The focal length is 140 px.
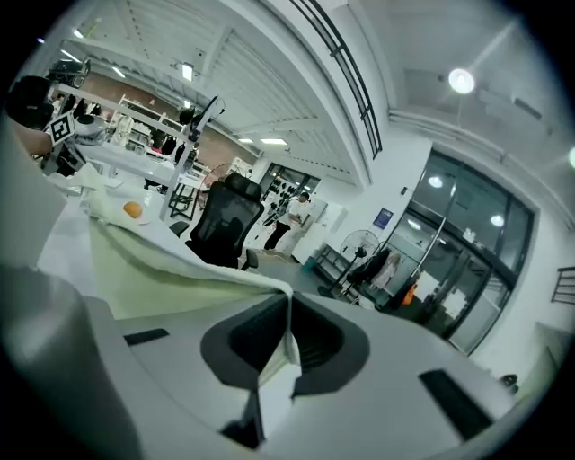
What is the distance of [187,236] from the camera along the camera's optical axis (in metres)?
1.978

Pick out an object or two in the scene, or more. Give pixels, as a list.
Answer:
- towel (170, 269)

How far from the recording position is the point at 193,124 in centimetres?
116.0

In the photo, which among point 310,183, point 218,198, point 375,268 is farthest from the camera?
point 310,183

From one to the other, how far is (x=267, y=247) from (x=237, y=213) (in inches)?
88.07

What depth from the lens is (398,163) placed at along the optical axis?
8.520ft

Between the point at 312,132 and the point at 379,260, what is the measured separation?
9.712 ft

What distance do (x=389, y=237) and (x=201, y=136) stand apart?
6867 mm

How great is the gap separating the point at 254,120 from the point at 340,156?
8.416 feet

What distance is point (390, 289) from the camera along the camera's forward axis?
2.343m

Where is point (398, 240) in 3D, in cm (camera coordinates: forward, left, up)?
(249.2, -239.8, -27.2)

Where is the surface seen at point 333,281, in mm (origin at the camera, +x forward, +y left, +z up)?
(2754, -976, -1167)

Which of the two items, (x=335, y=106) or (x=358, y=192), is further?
(x=358, y=192)

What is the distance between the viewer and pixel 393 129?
2.745 meters

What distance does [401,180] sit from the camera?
2.518 metres

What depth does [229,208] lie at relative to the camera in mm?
1132

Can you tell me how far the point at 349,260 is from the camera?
2.758 m

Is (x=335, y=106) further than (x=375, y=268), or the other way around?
(x=375, y=268)
